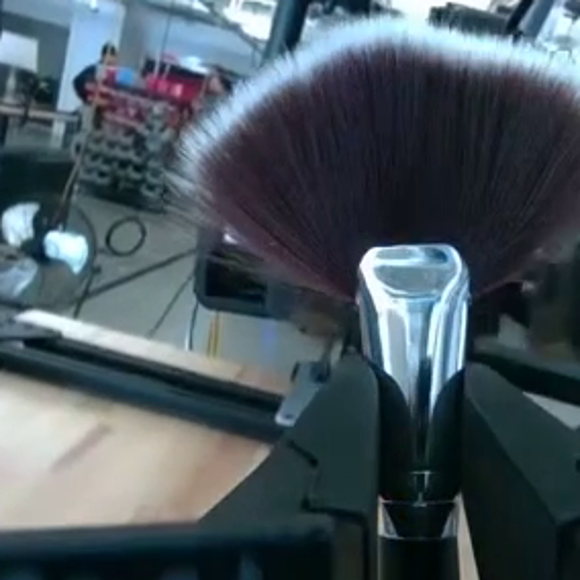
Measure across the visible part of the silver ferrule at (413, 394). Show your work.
True size ≈ 3.9 cm
Opposite edges: (413, 246), (413, 499)
Apparent size = 499 − 246 = 253 px
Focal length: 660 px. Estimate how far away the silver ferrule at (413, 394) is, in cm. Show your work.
Distance = focal length × true size ÷ apparent size = 660 × 3.9 ÷ 253 = 10.2 cm
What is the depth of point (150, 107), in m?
4.682
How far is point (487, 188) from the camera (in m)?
0.116
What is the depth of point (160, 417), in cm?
58.2
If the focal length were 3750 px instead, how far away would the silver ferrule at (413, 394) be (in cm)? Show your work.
Distance = focal length × true size ÷ apparent size = 3750 × 3.9 ÷ 253 = 57.8 cm
